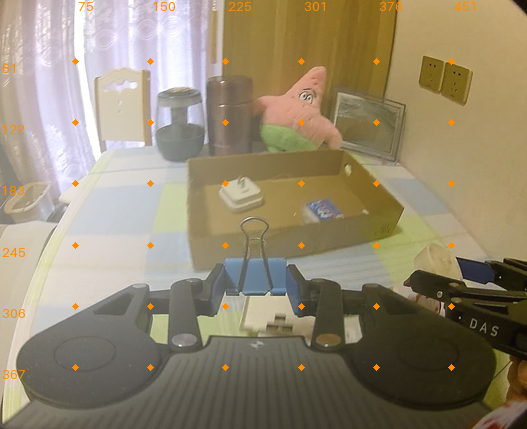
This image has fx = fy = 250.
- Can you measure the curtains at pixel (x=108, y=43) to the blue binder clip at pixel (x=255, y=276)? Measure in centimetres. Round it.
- distance from the curtains at pixel (x=108, y=43) to the blue binder clip at pixel (x=255, y=276) is roughly 155 cm
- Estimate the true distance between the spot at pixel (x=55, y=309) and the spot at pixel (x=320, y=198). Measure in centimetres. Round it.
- The segment joining the spot at pixel (x=55, y=309) and the spot at pixel (x=320, y=198) has a length of 49 cm.
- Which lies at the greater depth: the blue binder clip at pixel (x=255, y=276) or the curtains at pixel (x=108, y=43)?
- Ranking the blue binder clip at pixel (x=255, y=276) and the curtains at pixel (x=108, y=43) by depth, the farther comes out as the curtains.
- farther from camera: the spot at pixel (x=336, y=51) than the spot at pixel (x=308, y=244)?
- Yes.
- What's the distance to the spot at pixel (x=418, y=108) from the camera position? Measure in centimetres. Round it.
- Measured from the camera, the spot at pixel (x=418, y=108) is 52 cm away.
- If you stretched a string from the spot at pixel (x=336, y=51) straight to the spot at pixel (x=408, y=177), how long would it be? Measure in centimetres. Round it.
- Between the spot at pixel (x=336, y=51) and the spot at pixel (x=408, y=177), the distance is 39 cm.
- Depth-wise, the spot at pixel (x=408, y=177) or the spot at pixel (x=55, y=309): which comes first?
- In the comparison between the spot at pixel (x=408, y=177) and the spot at pixel (x=55, y=309), the closer to the camera is the spot at pixel (x=55, y=309).
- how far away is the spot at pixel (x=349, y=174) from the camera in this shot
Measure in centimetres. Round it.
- As far as I can tell, the spot at pixel (x=349, y=174) is 50 cm from the camera.
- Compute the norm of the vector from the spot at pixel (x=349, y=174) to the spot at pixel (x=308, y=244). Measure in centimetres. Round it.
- The distance of the spot at pixel (x=349, y=174) from the spot at pixel (x=308, y=244) is about 24 cm.
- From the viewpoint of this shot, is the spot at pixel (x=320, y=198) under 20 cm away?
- No.
